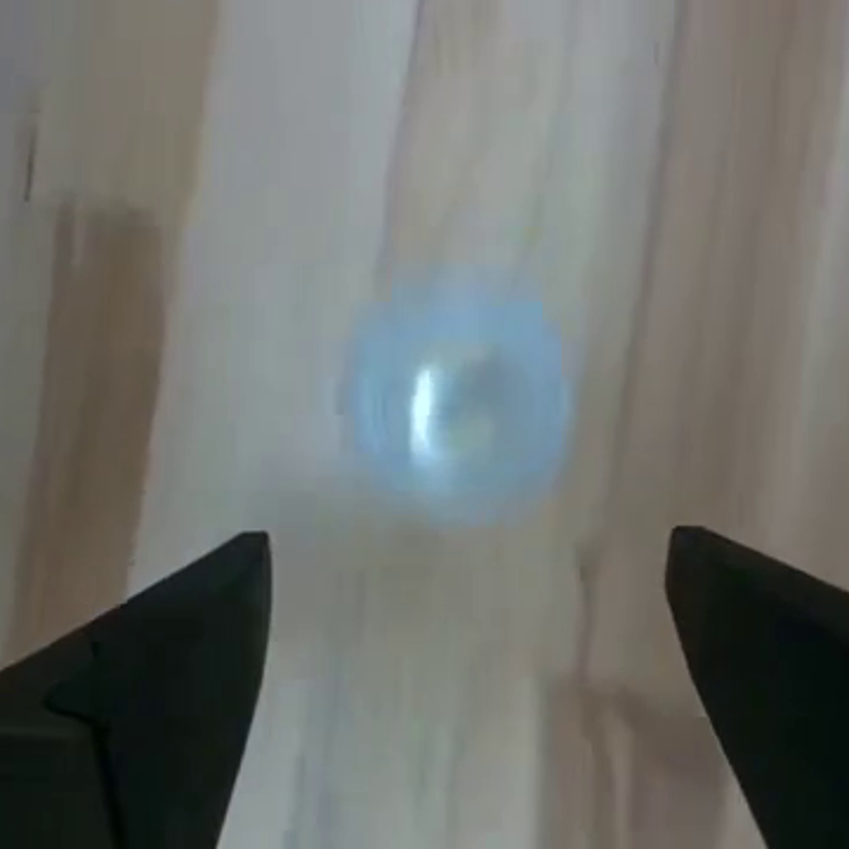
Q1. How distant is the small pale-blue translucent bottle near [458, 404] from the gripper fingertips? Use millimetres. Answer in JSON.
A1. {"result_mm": 25}

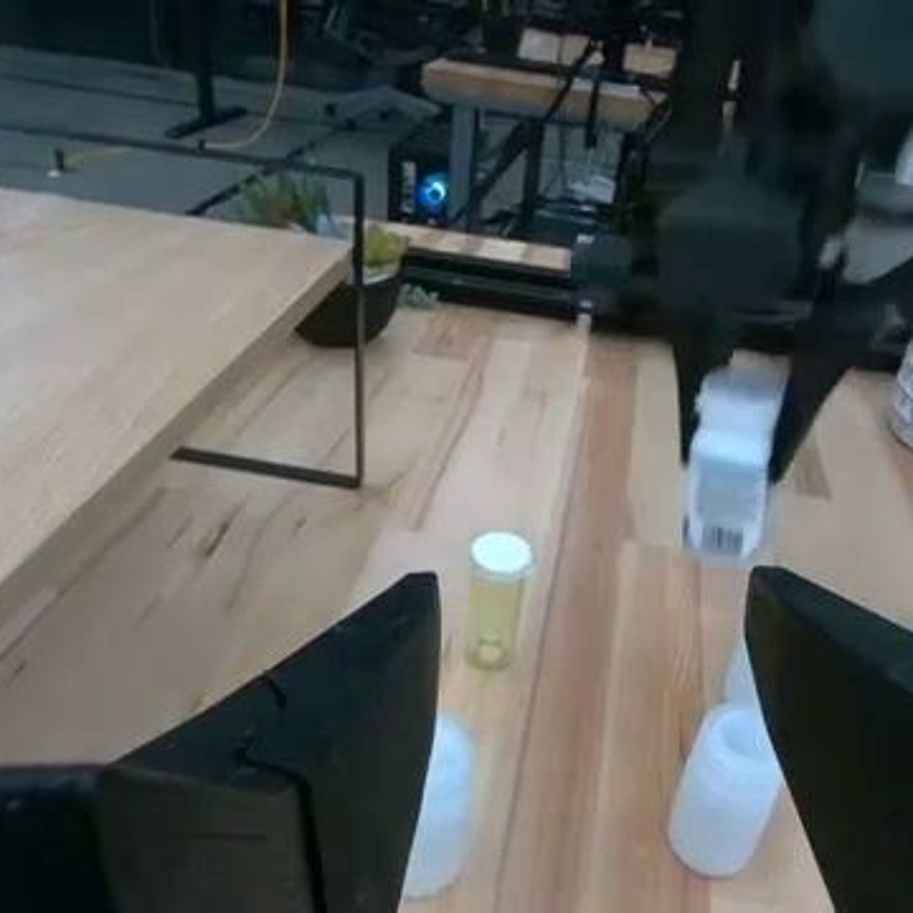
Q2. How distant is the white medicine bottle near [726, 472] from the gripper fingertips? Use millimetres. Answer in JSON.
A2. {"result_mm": 274}

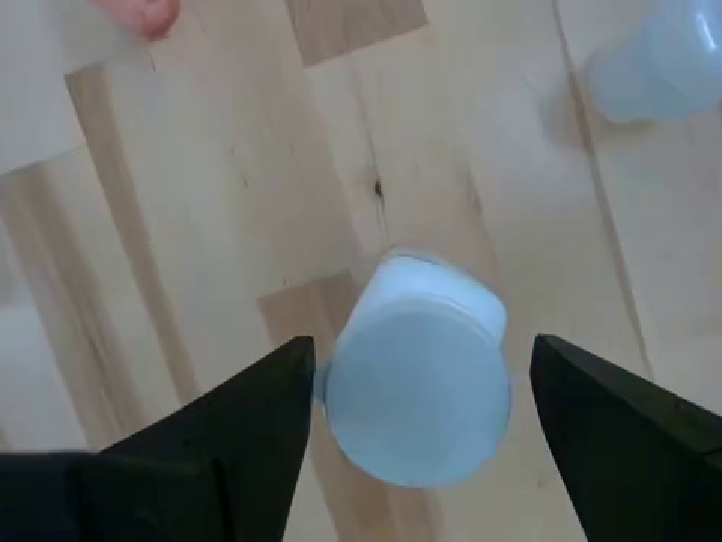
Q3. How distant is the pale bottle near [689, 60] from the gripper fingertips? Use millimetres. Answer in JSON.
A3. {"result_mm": 94}

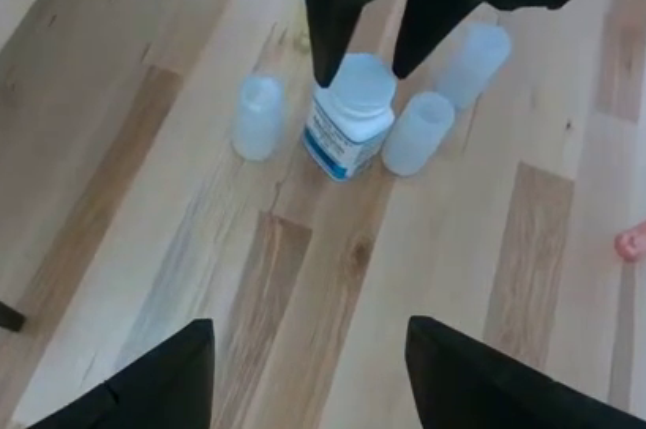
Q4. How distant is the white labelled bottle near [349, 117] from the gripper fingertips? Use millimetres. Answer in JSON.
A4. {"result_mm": 234}

